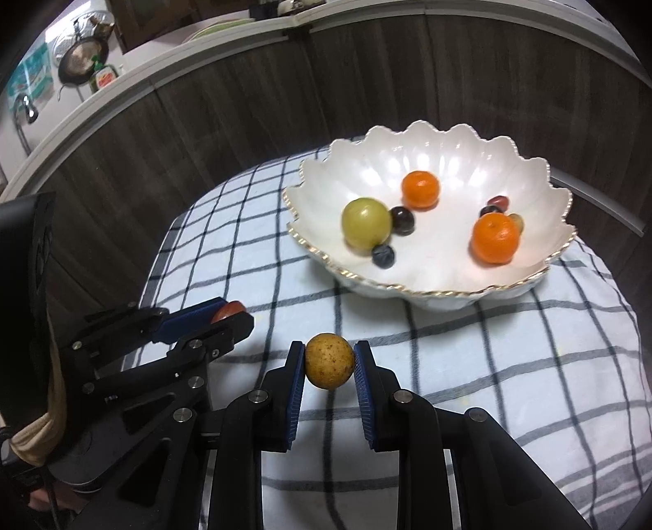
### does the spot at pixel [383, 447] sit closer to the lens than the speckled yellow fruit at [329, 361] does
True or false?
true

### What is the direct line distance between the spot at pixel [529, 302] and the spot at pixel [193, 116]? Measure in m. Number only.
0.669

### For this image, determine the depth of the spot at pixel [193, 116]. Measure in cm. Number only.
44.9

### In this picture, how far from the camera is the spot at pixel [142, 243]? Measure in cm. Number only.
47.8

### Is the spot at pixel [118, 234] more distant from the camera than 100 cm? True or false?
false

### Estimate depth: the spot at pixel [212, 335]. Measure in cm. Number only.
12.4

